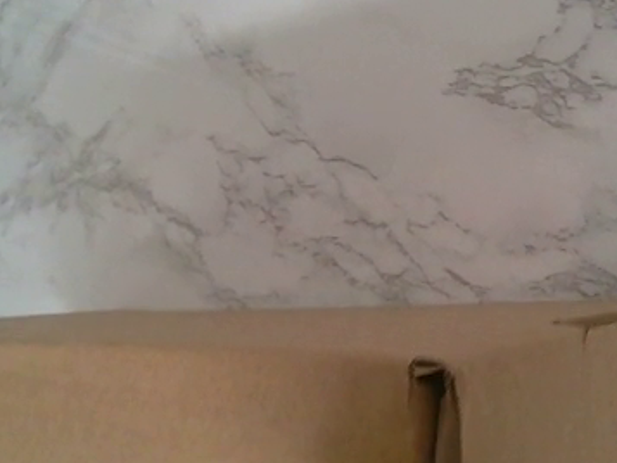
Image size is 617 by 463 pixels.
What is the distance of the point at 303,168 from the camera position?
0.333 meters

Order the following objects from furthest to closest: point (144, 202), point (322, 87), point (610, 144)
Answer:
point (144, 202), point (322, 87), point (610, 144)

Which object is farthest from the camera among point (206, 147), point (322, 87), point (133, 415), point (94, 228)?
point (94, 228)

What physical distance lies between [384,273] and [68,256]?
0.267 meters

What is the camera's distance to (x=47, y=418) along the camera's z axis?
0.157m

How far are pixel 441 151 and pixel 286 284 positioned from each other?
0.103 m

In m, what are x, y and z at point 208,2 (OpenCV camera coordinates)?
(-0.057, -0.132, 0.400)

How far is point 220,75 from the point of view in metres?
0.385

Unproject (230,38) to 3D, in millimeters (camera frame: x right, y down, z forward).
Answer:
(-42, -106, 383)

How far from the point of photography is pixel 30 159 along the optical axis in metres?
0.528

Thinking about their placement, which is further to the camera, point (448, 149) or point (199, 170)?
point (199, 170)

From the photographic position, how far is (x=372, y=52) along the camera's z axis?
31.2cm

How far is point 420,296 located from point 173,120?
20.4cm

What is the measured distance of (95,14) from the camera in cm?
48.5

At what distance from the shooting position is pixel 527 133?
0.835 feet

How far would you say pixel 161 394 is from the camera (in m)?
0.129

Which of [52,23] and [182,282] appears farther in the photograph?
[52,23]

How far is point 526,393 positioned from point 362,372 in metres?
0.028

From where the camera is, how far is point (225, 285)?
363 mm

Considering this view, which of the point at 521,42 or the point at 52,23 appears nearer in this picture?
the point at 521,42

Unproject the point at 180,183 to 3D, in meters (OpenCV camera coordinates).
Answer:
(-0.072, -0.027, 0.399)

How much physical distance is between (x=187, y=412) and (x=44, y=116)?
44.8 centimetres

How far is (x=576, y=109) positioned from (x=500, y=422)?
17.7 centimetres
